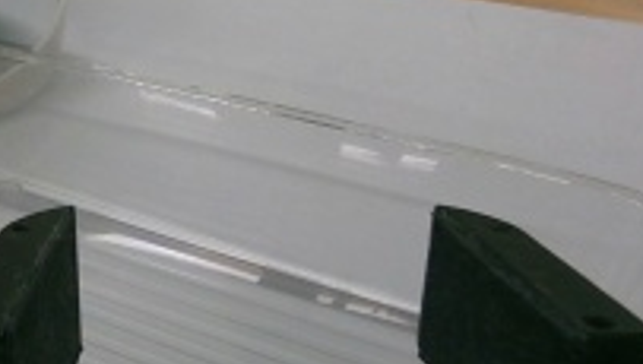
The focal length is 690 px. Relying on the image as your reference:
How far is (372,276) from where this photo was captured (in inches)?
11.19

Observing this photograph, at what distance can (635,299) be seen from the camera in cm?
28.8

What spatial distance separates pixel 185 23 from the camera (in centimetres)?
41.6

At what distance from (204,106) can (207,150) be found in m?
0.035

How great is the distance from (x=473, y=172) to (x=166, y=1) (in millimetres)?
225

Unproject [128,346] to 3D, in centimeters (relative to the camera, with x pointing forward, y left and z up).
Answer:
(24.8, 7.2, -6.2)

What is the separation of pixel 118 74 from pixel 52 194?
0.097 metres

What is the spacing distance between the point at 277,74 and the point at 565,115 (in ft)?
0.480

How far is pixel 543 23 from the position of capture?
43.7cm

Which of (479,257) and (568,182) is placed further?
(568,182)

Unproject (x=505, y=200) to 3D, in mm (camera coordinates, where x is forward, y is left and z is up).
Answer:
(323, -79, -9)

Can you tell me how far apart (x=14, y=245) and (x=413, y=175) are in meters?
0.260

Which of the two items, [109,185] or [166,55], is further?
[166,55]

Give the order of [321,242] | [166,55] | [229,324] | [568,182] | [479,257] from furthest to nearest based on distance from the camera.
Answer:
[166,55], [568,182], [321,242], [229,324], [479,257]

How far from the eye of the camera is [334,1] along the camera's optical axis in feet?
1.461

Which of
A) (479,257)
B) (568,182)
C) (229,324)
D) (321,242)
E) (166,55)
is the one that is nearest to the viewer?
(479,257)

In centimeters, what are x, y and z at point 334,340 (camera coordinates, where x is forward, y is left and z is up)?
(26.0, -0.4, -5.9)

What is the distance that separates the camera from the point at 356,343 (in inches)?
10.26

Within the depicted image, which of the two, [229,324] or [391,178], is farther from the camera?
[391,178]

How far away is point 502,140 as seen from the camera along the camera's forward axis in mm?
354

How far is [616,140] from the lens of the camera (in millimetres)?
359

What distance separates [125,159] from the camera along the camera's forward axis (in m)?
0.324

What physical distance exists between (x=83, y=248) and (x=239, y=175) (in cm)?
8.0
